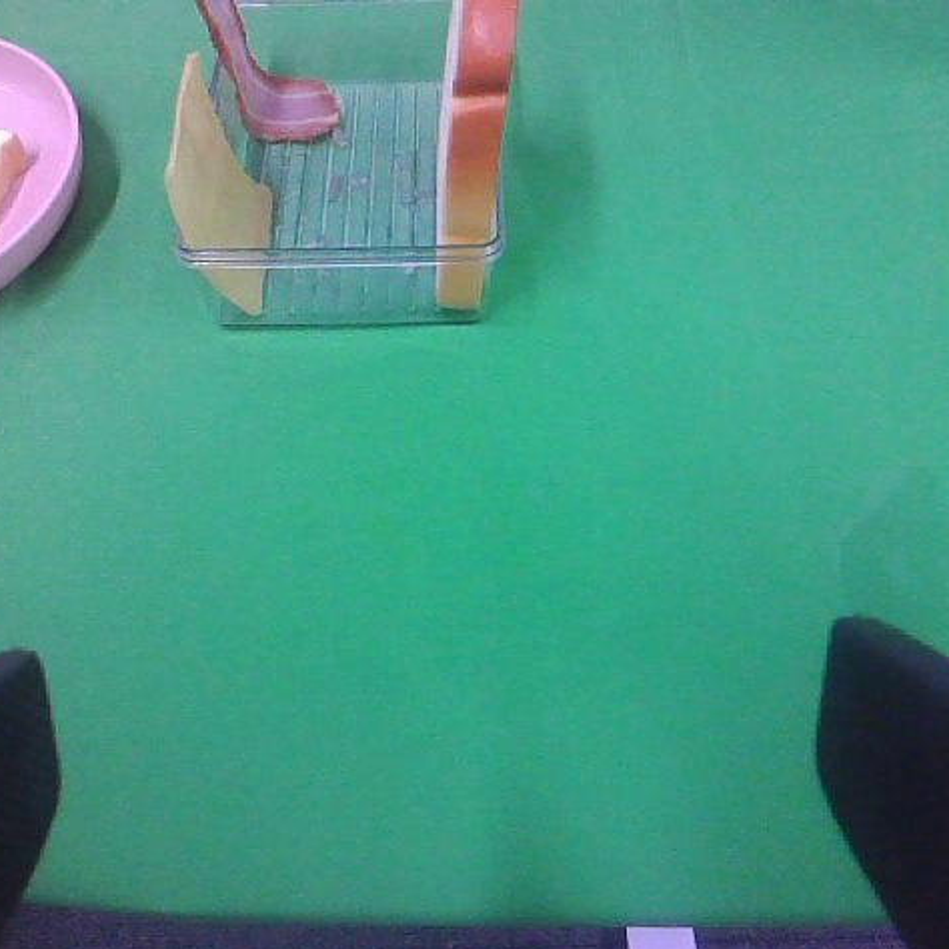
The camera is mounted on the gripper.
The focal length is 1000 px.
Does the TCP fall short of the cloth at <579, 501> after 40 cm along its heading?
no
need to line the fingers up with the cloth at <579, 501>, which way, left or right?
right
